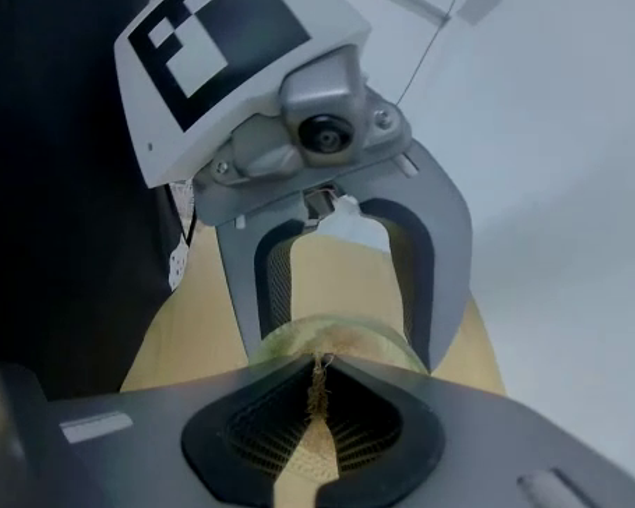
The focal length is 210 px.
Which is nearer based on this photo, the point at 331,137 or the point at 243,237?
the point at 331,137

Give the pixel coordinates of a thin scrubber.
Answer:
(320, 380)

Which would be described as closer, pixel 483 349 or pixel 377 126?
pixel 377 126

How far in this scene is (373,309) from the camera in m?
0.357

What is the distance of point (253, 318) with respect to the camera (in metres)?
0.122

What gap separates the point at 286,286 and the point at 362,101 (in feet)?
0.362

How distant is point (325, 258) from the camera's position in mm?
402

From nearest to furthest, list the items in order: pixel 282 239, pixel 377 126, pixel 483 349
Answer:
pixel 377 126, pixel 282 239, pixel 483 349

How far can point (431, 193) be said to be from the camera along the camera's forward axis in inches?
3.75

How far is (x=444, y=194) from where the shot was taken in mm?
94

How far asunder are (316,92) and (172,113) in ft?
0.203

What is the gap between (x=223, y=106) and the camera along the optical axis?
6.9 centimetres

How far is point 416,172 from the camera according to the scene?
0.311 feet

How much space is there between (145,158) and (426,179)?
0.448 feet

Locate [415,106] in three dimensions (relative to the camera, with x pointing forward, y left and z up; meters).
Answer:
(0.769, -0.435, 0.655)

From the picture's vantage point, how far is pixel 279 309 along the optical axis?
5.03 inches

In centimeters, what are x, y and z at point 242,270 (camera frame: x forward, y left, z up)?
(11.9, 4.4, -0.9)

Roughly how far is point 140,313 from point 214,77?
0.246 m
